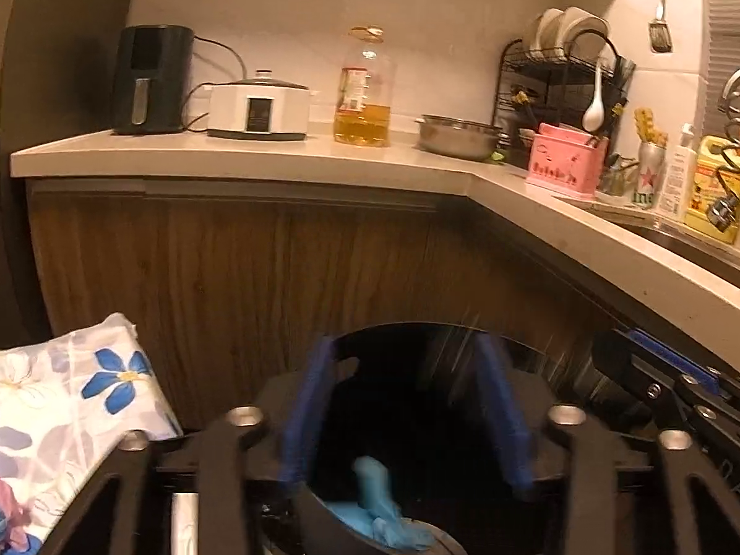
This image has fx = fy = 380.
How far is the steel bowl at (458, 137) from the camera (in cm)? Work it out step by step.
Real span: about 23.4 cm
Opposite edges: (419, 131), (496, 145)
Span in the image = sqrt((496 - 419)^2 + (145 - 131)^2) = 78 px
Depth = focal length * real span / span in the image = 380 * 23.4 / 78 = 114.0 cm
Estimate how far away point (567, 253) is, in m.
0.457
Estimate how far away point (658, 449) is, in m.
0.062
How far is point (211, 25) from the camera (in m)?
0.930
